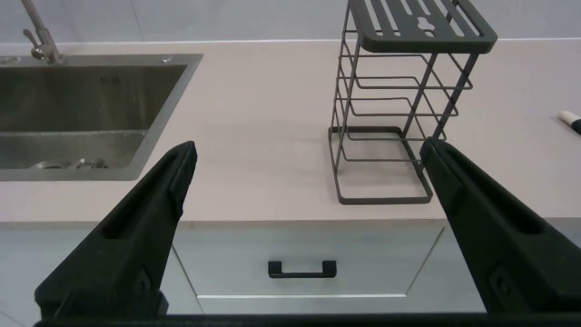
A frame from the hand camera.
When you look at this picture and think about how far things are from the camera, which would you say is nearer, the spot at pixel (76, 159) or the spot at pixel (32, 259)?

spot at pixel (32, 259)

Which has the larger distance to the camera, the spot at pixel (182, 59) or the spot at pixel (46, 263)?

spot at pixel (182, 59)

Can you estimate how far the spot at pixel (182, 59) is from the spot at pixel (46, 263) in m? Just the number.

0.499

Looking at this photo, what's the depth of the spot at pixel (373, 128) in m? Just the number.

0.478

